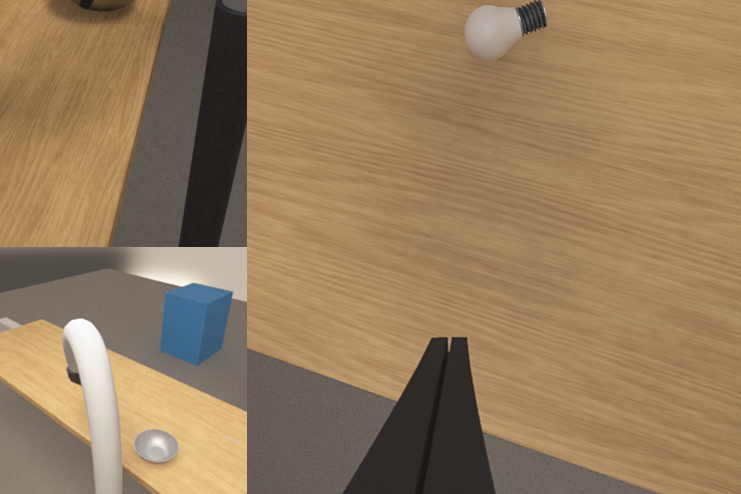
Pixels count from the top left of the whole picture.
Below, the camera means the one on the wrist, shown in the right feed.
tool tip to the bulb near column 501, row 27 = 0.17 m
